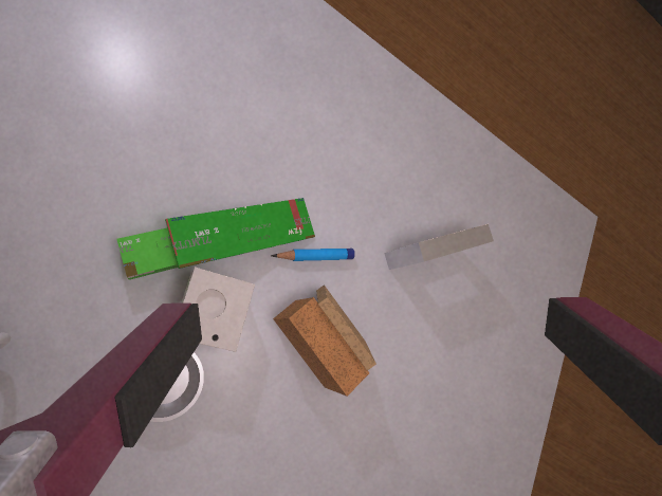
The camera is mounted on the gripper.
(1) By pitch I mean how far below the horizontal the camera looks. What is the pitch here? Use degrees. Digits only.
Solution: 65
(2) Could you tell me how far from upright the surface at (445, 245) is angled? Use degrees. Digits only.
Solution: 90
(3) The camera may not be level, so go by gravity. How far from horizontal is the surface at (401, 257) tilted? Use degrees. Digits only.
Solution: 90
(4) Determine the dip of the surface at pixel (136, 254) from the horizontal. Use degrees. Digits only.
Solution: 0
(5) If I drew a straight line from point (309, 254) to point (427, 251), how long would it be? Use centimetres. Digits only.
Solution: 15.3
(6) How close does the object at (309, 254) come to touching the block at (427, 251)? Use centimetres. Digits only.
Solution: 5.5
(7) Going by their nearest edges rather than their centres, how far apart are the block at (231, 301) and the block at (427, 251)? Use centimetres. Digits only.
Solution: 21.2
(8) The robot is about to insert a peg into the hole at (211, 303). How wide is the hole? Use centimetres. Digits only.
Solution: 3.1
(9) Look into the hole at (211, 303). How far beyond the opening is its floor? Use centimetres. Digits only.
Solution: 0.6
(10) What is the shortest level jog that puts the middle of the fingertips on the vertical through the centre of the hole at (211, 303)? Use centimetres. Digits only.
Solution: 1.9
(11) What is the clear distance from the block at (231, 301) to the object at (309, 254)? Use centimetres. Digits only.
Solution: 5.3
